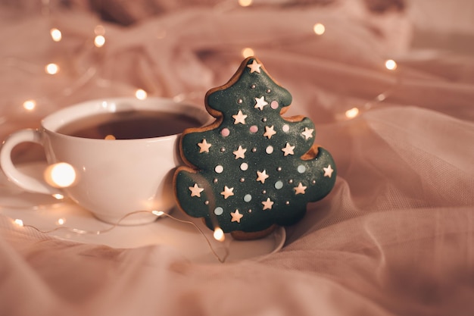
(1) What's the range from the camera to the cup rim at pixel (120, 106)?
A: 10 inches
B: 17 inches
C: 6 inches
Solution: B
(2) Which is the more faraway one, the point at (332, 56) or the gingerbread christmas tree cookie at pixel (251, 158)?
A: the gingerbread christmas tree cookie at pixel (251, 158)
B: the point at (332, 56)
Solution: B
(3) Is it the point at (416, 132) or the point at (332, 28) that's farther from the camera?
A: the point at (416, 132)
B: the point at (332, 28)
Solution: B
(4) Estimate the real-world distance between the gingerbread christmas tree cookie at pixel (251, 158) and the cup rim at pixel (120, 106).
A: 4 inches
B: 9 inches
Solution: A
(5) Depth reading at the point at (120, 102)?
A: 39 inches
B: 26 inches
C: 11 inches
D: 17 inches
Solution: D
